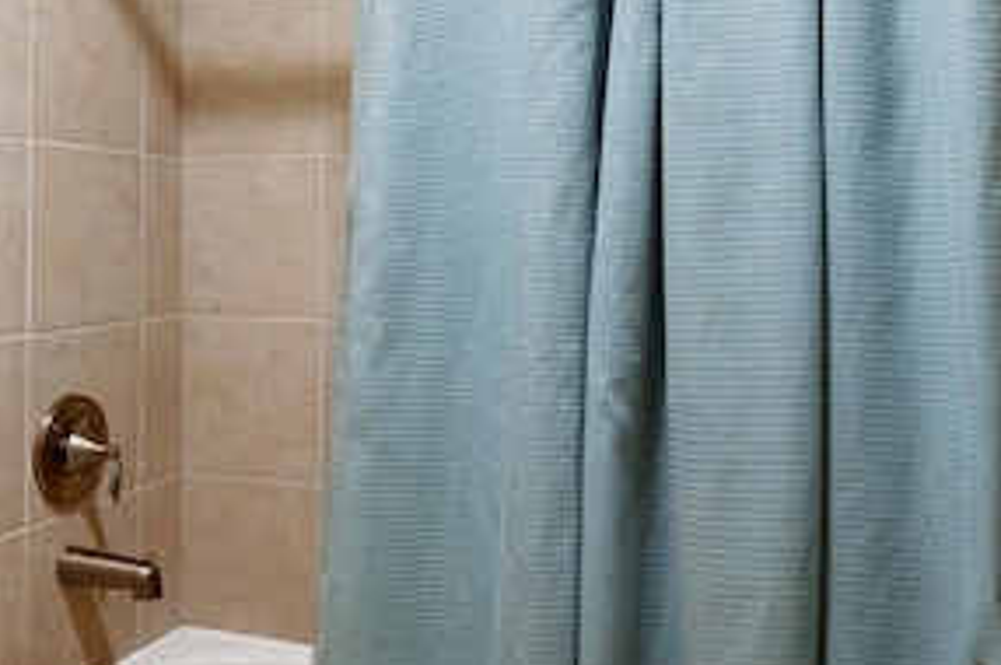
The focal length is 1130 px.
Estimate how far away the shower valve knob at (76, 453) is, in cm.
166.1
